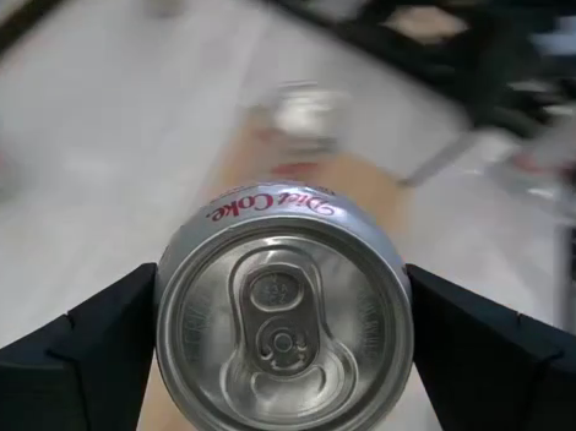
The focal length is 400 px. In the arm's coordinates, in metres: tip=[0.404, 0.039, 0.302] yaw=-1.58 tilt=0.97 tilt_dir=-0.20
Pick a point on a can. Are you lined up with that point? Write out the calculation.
Can: at (283, 288)
Spot straight below the gripper: (279, 283)
Gap right in the picture ≈ -0.007 m
Gap up in the picture ≈ -0.010 m
Picture right, in the arm's axes = (cos(yaw), sin(yaw)) = (cos(-1.58), sin(-1.58)) = (-0.009, -1.000)
Picture up, in the arm's axes = (-sin(yaw), cos(yaw)) = (1.000, -0.009)
Move = gap right × picture right + gap up × picture up = -0.007 × (-0.009, -1.000) + (-0.010) × (1.000, -0.009) = (-0.010, 0.007) m
Target = tip + move = (0.404, 0.039) + (-0.010, 0.007) = (0.394, 0.046) m
Length of the move = √((-0.010)² + 0.007²) = 0.012 m
Lined up (within 0.02 m)? 0.012 < 0.02, so yes
